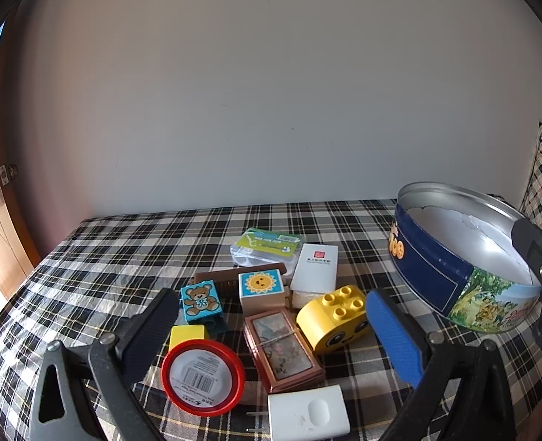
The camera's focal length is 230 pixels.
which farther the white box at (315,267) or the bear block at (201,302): the white box
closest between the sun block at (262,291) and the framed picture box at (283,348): the framed picture box
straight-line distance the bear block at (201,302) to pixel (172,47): 412 millimetres
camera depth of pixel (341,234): 311 millimetres
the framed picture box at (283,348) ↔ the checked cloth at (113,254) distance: 304 millimetres
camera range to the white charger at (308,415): 95 millimetres
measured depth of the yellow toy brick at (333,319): 144 millimetres
